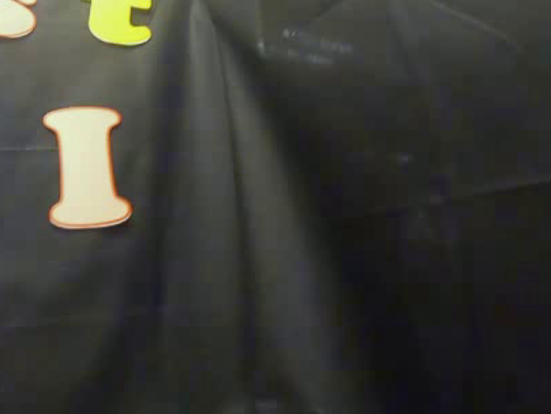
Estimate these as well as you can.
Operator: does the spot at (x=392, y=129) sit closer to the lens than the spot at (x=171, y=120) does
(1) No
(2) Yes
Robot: (2) Yes
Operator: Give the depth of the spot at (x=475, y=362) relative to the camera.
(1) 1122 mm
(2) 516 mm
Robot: (2) 516 mm
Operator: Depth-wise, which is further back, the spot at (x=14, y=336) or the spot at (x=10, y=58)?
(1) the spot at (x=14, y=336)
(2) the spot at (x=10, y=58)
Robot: (2) the spot at (x=10, y=58)
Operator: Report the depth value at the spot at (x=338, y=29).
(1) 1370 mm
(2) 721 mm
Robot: (2) 721 mm
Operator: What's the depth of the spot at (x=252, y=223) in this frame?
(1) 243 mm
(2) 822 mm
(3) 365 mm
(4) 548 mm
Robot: (2) 822 mm
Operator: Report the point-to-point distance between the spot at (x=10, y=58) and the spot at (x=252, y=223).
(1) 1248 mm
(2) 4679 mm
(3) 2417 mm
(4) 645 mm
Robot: (4) 645 mm
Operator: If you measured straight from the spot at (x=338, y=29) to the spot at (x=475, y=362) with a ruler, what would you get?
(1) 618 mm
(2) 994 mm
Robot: (1) 618 mm
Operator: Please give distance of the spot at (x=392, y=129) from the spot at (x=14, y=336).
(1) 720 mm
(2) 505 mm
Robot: (1) 720 mm
